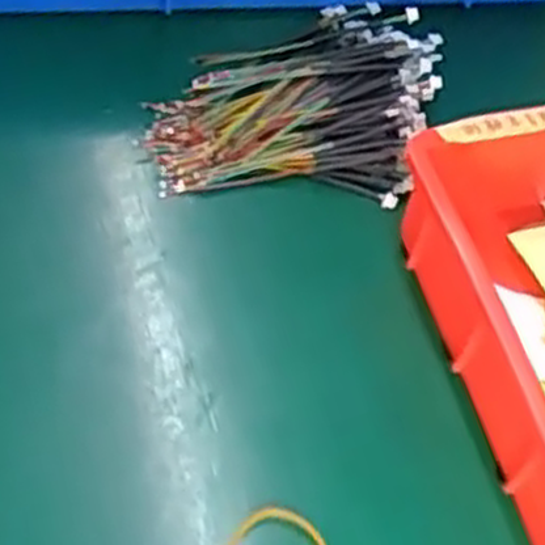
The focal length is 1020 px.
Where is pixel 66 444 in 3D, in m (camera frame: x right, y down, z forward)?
(-0.075, 0.061, 0.378)

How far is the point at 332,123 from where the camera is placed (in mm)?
462

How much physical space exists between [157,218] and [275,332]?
0.239ft

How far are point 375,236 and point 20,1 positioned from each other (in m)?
0.21

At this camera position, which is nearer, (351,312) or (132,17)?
(351,312)

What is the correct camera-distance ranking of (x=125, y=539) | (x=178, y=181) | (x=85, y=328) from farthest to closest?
(x=178, y=181), (x=85, y=328), (x=125, y=539)

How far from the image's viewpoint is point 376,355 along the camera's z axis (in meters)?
0.41

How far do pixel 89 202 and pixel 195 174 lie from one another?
4.8 centimetres

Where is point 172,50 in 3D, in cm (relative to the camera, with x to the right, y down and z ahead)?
(-4.9, -10.8, 48.7)

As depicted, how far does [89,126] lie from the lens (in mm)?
462

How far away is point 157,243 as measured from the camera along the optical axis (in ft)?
1.41

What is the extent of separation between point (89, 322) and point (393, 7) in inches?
9.20

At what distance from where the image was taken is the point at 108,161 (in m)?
0.45

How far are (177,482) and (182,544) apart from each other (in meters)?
0.02

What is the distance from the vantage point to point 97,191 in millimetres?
441

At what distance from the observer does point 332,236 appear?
0.44m

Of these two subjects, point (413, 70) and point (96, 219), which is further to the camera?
point (413, 70)

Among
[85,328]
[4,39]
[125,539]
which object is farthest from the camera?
[4,39]

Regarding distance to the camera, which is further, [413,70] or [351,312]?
[413,70]

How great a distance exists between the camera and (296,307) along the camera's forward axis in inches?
16.53

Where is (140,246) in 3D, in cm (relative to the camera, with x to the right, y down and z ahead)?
(-5.5, -1.1, 42.8)

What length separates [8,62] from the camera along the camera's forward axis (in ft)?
1.59

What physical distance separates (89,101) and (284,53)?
0.10 metres
